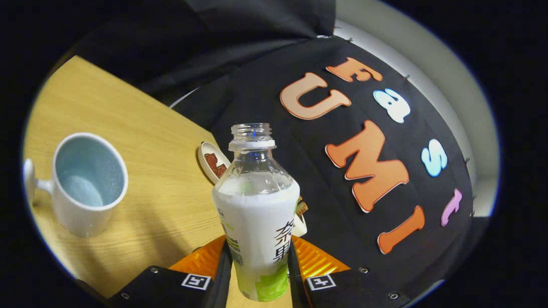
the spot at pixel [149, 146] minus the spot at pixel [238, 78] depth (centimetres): -58.6
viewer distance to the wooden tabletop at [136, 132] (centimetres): 24.6
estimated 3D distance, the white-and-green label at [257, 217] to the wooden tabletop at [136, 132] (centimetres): 32.9
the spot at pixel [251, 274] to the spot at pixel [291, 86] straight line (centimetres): 85.3
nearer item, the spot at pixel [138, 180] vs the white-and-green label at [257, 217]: white-and-green label at [257, 217]
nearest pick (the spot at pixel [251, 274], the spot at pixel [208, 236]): spot at pixel [251, 274]
